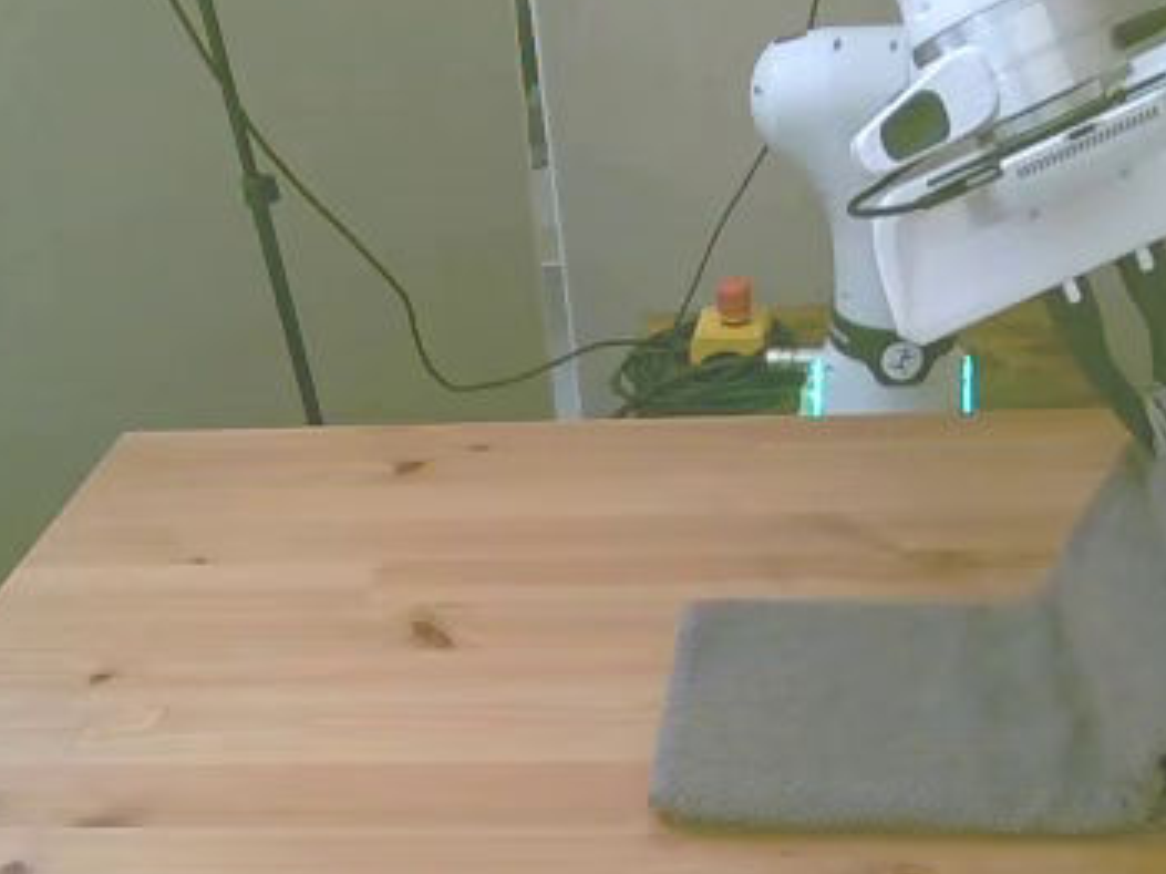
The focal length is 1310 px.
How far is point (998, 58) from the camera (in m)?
0.564
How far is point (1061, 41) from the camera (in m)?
0.560
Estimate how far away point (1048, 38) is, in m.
0.559
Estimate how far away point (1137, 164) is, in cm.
59.4
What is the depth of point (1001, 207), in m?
0.605
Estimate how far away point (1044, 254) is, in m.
0.606
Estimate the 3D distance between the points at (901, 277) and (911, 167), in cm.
5.1
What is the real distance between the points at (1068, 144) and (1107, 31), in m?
0.050
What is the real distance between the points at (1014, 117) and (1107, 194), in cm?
6.2
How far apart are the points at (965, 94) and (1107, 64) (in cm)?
6.3
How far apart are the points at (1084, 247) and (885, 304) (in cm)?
9.4
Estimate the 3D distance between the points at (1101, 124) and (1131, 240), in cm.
5.4
